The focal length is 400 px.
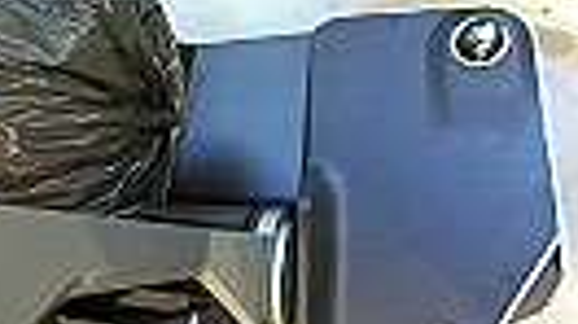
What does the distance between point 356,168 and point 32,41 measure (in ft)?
0.992

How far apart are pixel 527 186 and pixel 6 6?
1.436ft

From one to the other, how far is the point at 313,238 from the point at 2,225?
293 mm

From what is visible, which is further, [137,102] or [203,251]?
[137,102]

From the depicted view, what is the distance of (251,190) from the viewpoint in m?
0.459

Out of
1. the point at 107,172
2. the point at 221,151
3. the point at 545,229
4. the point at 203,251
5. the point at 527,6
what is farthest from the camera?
the point at 527,6

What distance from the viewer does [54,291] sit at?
150 mm

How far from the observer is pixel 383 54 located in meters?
0.443

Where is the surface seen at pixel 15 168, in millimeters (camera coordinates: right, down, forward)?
(-173, 4, 239)

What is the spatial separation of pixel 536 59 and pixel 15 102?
40.4cm

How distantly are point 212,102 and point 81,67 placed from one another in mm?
264

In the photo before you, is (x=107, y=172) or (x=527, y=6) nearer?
(x=107, y=172)

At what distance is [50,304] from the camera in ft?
0.486

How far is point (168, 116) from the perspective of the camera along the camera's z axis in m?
0.381

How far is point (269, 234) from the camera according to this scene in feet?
1.115

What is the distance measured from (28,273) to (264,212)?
0.793 feet

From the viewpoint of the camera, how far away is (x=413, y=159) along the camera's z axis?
1.334 feet

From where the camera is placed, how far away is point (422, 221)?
1.283 feet

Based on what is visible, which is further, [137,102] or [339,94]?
[339,94]

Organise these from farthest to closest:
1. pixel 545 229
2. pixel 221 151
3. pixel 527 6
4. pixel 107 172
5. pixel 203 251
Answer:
pixel 527 6 → pixel 221 151 → pixel 545 229 → pixel 107 172 → pixel 203 251

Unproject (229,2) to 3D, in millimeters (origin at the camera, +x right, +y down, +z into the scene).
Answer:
(-124, -335, 812)

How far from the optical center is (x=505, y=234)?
0.375 m

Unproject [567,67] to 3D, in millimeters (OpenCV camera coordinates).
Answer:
(439, -150, 656)
